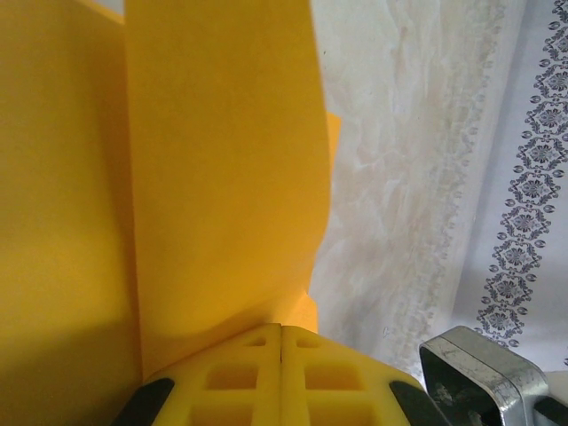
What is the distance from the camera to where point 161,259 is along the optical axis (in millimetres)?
61

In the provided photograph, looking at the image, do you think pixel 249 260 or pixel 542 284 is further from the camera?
pixel 542 284

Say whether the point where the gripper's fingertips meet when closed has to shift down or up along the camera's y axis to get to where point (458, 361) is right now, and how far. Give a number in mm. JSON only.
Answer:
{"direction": "down", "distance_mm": 22}

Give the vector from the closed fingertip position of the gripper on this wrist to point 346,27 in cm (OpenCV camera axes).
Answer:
(1.9, -9.0, 0.8)

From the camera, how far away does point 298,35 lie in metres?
0.067

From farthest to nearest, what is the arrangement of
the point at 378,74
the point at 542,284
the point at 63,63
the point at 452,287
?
the point at 542,284 > the point at 452,287 > the point at 378,74 > the point at 63,63

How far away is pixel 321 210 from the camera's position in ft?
0.305

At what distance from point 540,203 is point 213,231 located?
0.687m

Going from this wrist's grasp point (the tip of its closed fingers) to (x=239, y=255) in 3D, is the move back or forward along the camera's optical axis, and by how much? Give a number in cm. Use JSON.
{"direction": "back", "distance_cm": 2.0}

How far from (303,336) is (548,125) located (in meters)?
0.690

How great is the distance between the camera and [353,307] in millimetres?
159

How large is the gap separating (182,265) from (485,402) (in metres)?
0.121

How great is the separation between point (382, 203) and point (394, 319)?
0.107 m

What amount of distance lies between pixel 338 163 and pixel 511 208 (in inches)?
24.48

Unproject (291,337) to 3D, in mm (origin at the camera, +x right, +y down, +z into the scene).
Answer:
(3, 29, 82)

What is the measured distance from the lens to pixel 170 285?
0.208ft

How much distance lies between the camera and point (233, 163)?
6.6 cm

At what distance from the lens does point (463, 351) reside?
5.43 inches

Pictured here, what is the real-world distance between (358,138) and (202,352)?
0.288 ft

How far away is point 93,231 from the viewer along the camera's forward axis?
5.2 cm

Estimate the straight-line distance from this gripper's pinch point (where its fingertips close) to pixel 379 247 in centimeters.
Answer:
9.3

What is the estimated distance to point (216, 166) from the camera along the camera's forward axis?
0.063 meters

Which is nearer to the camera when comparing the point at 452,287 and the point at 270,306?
the point at 270,306

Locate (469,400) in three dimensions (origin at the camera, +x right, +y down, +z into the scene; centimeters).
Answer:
(7.2, 7.0, 13.0)

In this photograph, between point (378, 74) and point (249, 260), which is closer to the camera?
point (249, 260)

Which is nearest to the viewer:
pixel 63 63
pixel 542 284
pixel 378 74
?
pixel 63 63

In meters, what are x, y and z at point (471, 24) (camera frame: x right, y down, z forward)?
(0.137, -0.135, 0.244)
